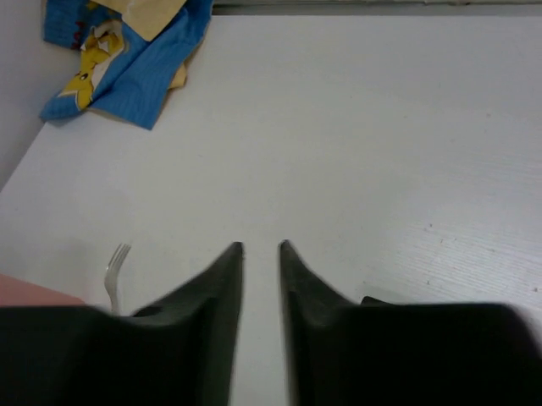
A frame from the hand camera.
How far off is the point at [202, 238] from the point at [276, 24], in mm? Answer in JSON.
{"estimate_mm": 367}
Give the depth of the point at [309, 119] relative to the camera. I need it in mm. Answer in JSON.
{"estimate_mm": 447}
Is the point at [202, 238] or the point at [47, 254] the nearer one? Answer in JSON.
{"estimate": "point at [202, 238]"}
Give the depth of the point at [276, 24] relative to the camera. I need it in mm. Answer in JSON.
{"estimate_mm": 542}
distance from camera to the point at [469, 203], in mm? Answer in JSON.
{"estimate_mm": 342}
